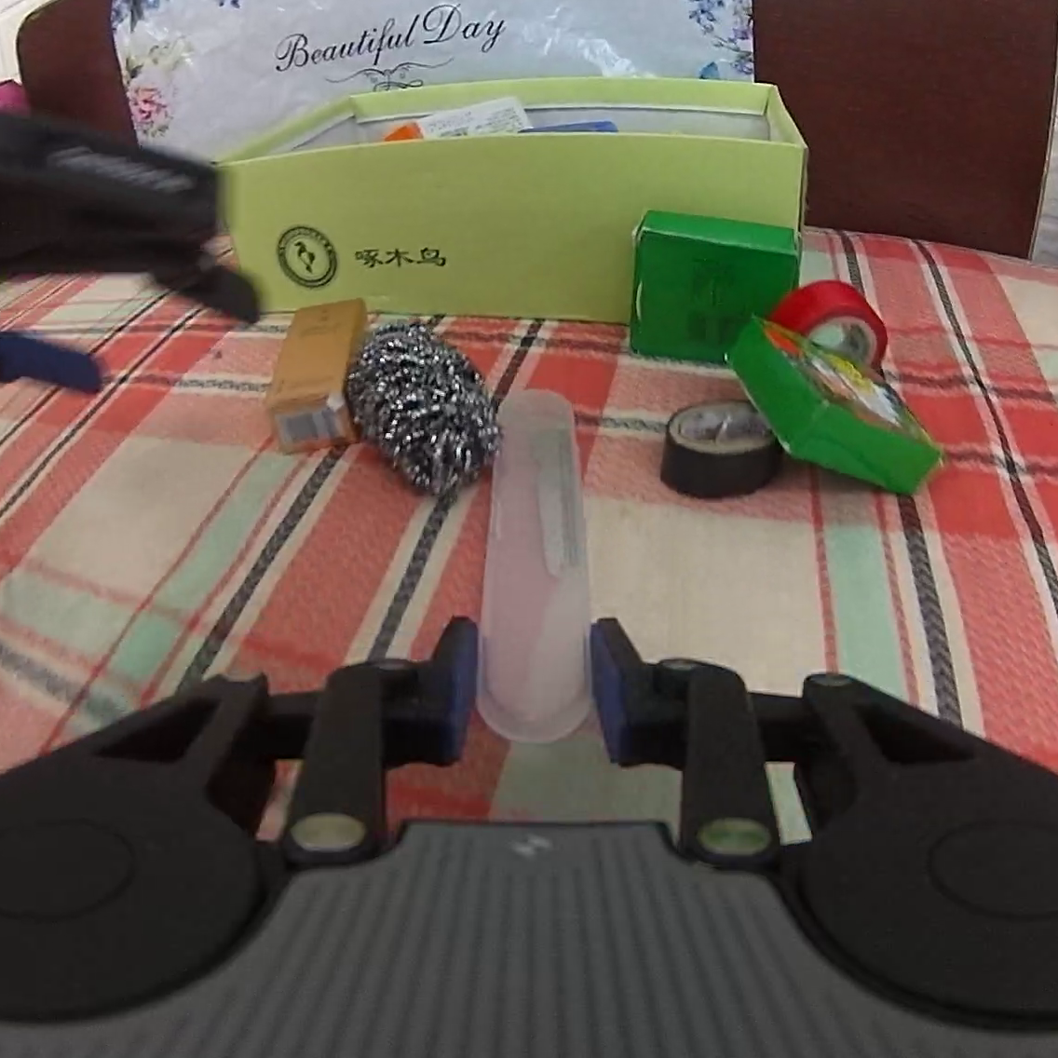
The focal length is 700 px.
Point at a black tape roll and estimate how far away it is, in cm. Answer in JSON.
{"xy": [722, 448], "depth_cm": 21.3}
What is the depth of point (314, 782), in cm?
6.5
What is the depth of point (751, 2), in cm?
33.4
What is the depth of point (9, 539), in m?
0.226
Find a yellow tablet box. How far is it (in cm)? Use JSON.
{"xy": [479, 225], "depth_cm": 29.1}
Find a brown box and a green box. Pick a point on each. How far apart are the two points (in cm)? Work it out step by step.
Brown box: at (307, 406), depth ≈ 24.1 cm
Green box: at (706, 276), depth ≈ 25.4 cm
Gap across the image ≈ 15.7 cm
Depth gap = 25.4 - 24.1 = 1.3 cm
Distance = sqrt(gap across the image^2 + depth gap^2) = sqrt(15.7^2 + 1.3^2) = 15.8 cm
